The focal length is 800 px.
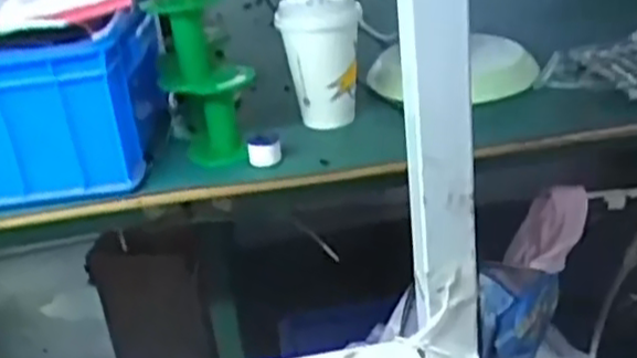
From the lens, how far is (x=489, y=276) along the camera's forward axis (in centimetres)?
96.2

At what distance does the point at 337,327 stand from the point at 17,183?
757mm

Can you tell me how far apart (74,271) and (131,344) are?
310 millimetres

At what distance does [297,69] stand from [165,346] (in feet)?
3.496

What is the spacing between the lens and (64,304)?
1.932 metres

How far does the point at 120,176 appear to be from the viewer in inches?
25.34

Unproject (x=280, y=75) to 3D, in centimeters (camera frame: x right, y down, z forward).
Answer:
(-4.1, -11.3, 87.1)

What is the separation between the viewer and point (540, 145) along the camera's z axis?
0.703 metres

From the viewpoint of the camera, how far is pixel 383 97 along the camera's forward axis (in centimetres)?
79.6

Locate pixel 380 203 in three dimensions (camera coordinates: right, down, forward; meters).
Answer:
(0.079, 0.032, 1.021)

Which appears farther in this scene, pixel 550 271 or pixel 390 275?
pixel 390 275

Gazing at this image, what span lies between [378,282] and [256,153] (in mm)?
644

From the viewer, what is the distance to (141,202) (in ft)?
2.123

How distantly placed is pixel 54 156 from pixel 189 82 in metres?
0.131

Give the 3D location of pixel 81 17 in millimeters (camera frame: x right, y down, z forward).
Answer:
(-218, -148, 732)

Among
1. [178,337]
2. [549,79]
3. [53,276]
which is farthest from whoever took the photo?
[53,276]

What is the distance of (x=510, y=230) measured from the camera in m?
0.986

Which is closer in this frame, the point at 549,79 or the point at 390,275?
the point at 549,79

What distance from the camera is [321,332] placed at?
4.273ft

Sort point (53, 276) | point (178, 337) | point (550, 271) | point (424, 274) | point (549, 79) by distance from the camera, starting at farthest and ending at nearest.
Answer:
point (53, 276) → point (178, 337) → point (550, 271) → point (549, 79) → point (424, 274)

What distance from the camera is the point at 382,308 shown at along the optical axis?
1.333 m

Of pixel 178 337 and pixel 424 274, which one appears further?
pixel 178 337

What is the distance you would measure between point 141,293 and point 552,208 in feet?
3.088
